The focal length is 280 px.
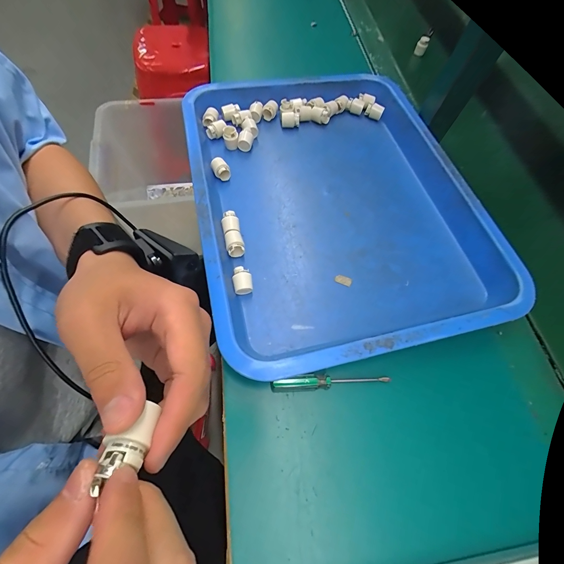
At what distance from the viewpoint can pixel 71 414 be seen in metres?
0.282

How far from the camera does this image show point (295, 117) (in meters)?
0.424

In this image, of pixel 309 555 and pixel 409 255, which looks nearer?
pixel 309 555

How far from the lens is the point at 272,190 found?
0.374 m

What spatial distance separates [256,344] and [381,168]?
0.309 m

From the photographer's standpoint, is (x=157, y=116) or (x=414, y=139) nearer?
(x=414, y=139)

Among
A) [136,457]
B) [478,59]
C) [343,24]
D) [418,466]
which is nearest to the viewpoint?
[136,457]

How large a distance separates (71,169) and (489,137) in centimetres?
77.9

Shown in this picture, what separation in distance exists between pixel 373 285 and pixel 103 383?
27.5cm

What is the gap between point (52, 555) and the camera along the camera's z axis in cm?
9.5

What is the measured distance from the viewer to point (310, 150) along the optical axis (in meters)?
0.424

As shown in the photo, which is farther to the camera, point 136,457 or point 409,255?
point 409,255

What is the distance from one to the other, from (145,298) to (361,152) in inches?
15.54

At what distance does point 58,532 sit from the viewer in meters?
0.098

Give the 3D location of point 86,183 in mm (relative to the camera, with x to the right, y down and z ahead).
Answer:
(-208, -105, 296)

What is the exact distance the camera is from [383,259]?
0.335 metres

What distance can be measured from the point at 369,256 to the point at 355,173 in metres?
0.141

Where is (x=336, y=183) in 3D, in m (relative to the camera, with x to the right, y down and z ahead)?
(0.077, -0.138, 0.390)

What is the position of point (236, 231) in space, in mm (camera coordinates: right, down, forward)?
(-54, -60, 327)

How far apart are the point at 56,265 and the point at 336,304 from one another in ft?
0.904

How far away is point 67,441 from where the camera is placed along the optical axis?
0.901 ft

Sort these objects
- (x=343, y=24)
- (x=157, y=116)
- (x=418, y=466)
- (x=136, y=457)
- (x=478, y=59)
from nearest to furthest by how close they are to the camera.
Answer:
(x=136, y=457)
(x=418, y=466)
(x=478, y=59)
(x=343, y=24)
(x=157, y=116)

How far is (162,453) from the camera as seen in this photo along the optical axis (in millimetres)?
126
